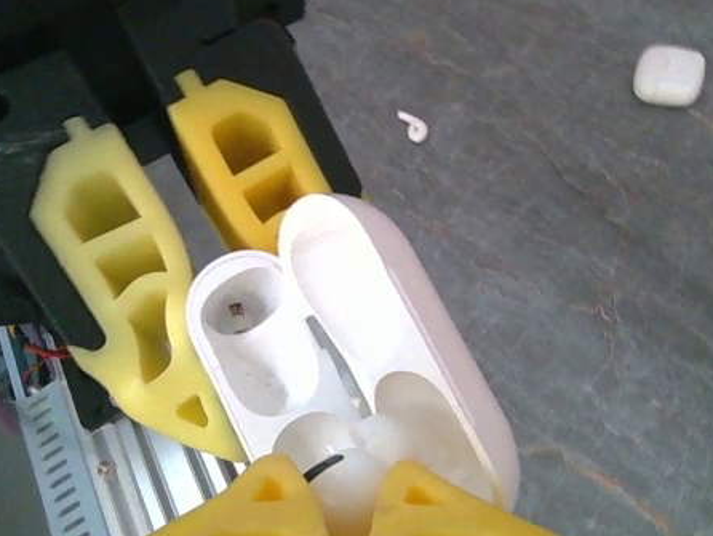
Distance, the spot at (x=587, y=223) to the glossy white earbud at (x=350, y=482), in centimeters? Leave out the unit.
38.2
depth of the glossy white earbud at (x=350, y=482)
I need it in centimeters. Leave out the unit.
9.1
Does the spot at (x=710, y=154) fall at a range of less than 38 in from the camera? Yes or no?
Yes
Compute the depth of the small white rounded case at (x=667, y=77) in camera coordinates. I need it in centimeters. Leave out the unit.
43.9
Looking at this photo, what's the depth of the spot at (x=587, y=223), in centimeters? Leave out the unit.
43.2
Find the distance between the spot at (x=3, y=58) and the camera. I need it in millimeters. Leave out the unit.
105
